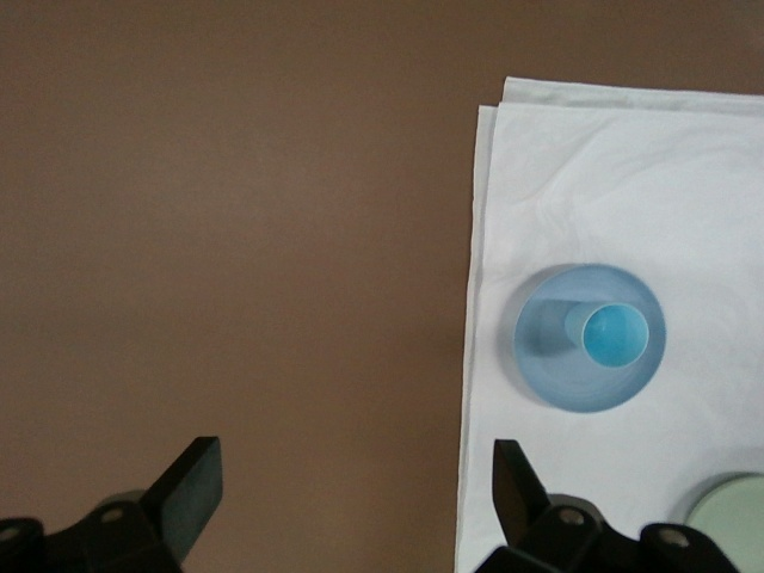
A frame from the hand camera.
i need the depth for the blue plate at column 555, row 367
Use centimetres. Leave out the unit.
61.6
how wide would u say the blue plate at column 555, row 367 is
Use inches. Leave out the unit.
7.9
